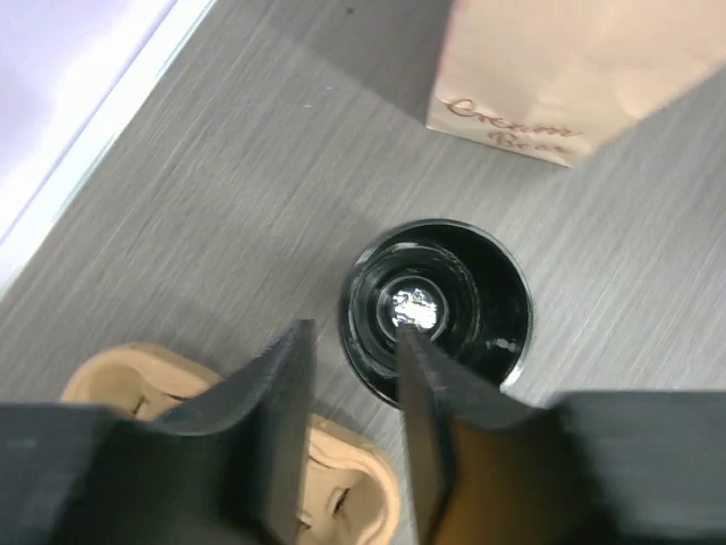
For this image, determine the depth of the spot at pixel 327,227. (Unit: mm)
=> 332 mm
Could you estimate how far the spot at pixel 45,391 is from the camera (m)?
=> 0.329 m
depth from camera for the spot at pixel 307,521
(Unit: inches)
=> 11.8 in
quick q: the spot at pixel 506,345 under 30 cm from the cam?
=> yes
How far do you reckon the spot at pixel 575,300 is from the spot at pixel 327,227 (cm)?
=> 19.2 cm
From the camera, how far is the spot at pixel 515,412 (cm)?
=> 7.3 cm
